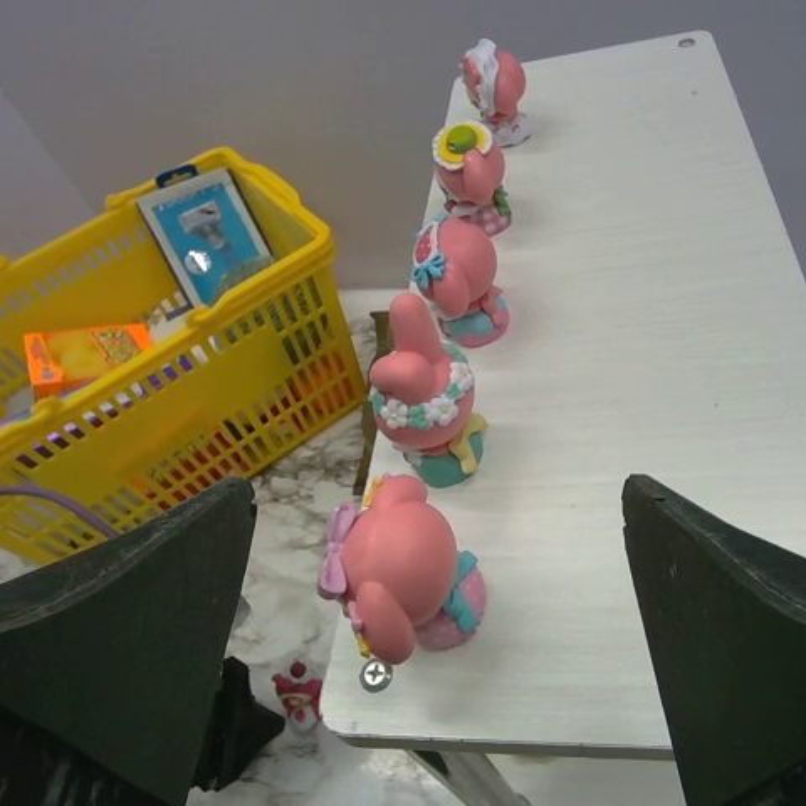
Of the metal leg and the red-and-pink toy at (492, 74), the one closer to the gripper's fingertips is the metal leg.
Measured at the fingertips, my distance to the pink toy at (410, 591) is 0.060 m.
